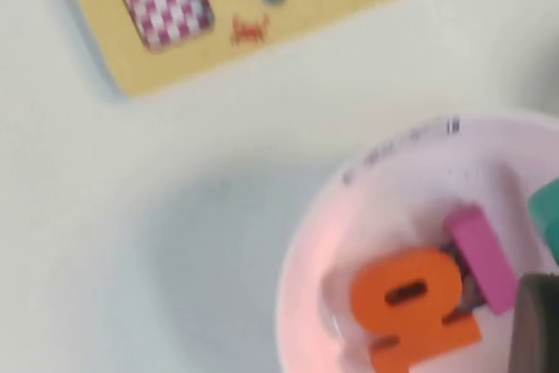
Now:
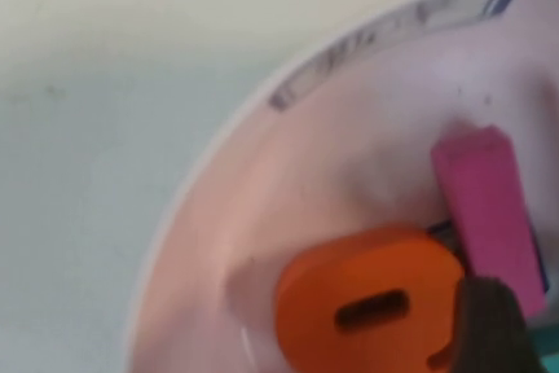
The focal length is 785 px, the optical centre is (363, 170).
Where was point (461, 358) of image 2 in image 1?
on the gripper
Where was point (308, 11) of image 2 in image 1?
[358, 126]
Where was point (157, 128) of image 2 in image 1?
[279, 198]
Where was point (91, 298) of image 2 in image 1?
[246, 298]
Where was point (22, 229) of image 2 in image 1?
[208, 260]
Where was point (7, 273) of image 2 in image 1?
[200, 286]
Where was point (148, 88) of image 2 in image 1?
[273, 176]
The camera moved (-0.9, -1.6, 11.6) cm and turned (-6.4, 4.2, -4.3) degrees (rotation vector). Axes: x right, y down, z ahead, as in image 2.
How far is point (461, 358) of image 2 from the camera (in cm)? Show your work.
In image 1: it moves with the camera, so can't triangulate
Depth by eye ≈ 8.6 cm
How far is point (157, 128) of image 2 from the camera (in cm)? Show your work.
In image 1: (279, 198)
Lens distortion: small
Without the rotation = (279, 198) rotated by (6.4, -4.2, 4.3) degrees = (221, 101)
Disparity in x = 221 − 157 = 64 px
Pixels from centre = 221 − 363 = -142 px
Depth = (focal length × move right − pixels from centre × move ahead) ÷ disparity = (785 × (-0.9) − (-142) × 11.6) ÷ 64 = (-706.5 − (-1647.2)) ÷ 64 = 940.7 ÷ 64 = 14.7 cm
